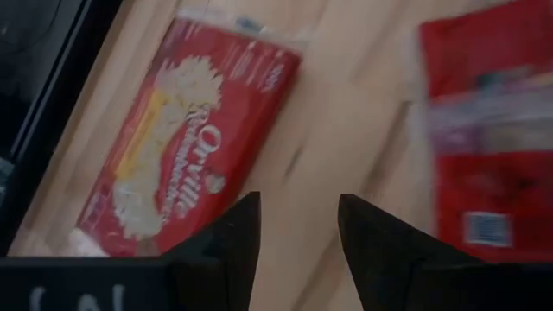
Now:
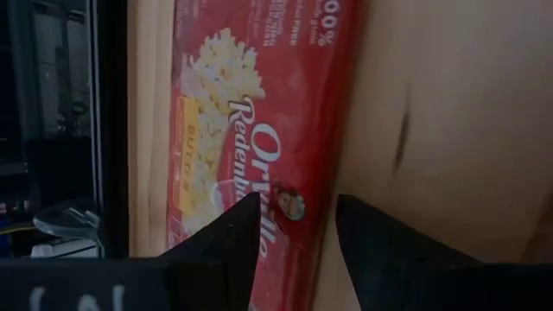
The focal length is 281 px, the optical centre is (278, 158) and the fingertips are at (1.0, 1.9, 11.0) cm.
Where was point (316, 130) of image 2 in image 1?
[246, 140]
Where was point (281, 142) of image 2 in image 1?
[221, 141]
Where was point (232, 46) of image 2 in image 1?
[207, 68]
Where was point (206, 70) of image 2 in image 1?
[181, 77]
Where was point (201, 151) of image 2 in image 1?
[154, 133]
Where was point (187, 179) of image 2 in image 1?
[132, 151]
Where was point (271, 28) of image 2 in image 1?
[237, 69]
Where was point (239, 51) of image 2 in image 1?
[211, 74]
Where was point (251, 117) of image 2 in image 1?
[204, 118]
